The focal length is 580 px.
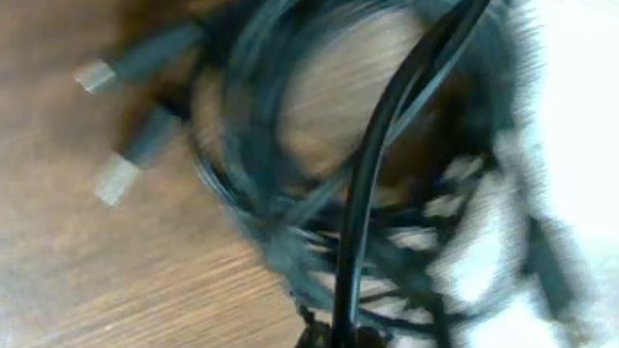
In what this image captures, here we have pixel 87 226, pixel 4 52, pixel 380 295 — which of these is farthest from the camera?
pixel 380 295

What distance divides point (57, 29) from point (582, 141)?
163 mm

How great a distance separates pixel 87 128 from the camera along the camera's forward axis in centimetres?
14.4

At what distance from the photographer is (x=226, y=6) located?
139 millimetres

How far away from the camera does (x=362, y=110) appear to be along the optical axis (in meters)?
0.163

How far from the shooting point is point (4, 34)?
13.0 centimetres

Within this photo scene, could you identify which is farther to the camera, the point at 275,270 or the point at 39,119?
the point at 275,270

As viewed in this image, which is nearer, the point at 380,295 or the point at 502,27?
the point at 502,27

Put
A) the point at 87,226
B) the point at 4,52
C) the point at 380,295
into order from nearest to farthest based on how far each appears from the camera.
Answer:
the point at 4,52 < the point at 87,226 < the point at 380,295

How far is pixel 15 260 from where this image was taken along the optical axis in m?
0.155

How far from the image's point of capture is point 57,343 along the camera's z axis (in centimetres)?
17.0

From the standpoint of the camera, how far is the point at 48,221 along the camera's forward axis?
0.152 m

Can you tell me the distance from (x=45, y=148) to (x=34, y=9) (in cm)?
3.3

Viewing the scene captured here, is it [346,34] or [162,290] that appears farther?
[162,290]

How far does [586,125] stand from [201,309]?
13.9 centimetres

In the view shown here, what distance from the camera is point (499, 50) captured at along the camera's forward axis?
0.517 ft

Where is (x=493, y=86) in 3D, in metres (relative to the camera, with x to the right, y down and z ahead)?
(0.053, -0.025, 0.161)

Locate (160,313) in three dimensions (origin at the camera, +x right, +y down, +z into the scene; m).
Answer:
(-0.043, 0.041, 0.175)

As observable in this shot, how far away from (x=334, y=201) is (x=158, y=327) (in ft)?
0.215

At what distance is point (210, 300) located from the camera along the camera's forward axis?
17.8cm

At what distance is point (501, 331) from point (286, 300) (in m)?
0.093

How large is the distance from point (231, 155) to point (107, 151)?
31 mm

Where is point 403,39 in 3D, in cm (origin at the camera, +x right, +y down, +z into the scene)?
(2.6, -3.7, 15.6)
